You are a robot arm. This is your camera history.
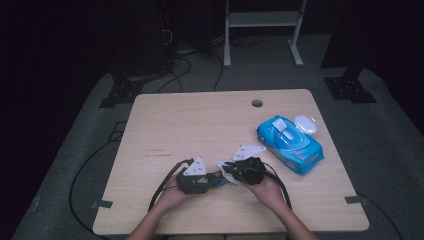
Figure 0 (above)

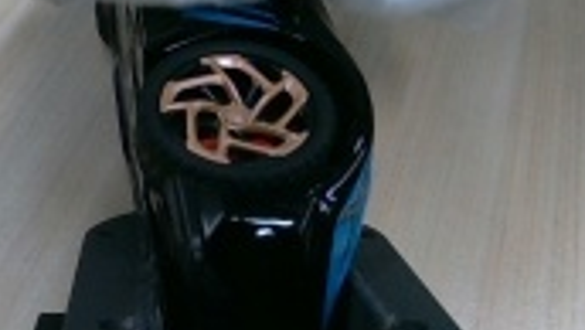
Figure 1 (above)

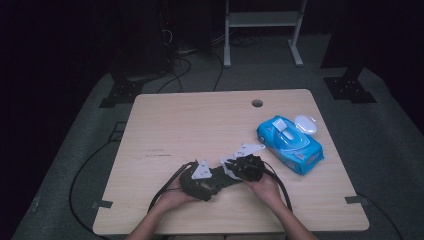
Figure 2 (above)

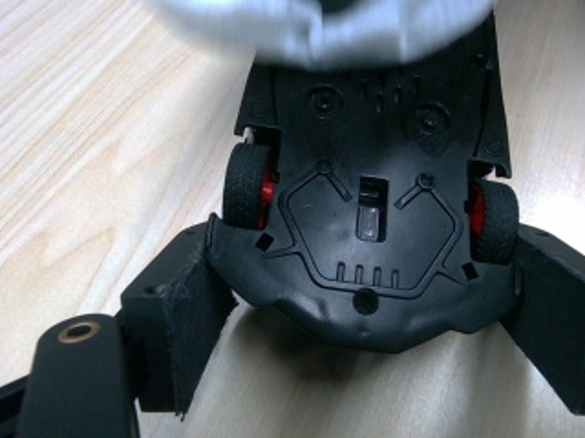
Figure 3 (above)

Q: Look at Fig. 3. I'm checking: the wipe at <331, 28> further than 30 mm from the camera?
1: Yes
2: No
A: 1
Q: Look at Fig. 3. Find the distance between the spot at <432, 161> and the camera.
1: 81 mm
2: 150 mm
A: 1
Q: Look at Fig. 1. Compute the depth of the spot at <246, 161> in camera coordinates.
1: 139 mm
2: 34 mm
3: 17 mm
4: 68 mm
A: 4
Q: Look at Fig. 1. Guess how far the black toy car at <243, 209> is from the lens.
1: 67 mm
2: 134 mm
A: 1
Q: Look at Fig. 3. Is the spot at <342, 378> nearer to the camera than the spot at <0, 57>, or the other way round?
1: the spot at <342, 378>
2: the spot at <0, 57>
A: 1
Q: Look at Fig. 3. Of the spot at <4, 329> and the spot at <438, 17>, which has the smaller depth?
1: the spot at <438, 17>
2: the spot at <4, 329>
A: 1
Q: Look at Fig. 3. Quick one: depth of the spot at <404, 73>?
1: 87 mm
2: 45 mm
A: 1
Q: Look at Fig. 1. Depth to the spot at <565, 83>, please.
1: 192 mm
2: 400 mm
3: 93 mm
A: 1
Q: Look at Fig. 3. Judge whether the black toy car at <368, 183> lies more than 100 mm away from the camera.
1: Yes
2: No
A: 2
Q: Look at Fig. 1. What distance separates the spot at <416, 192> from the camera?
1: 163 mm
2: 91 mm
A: 1
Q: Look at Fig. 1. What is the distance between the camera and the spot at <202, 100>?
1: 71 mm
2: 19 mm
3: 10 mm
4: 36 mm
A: 1
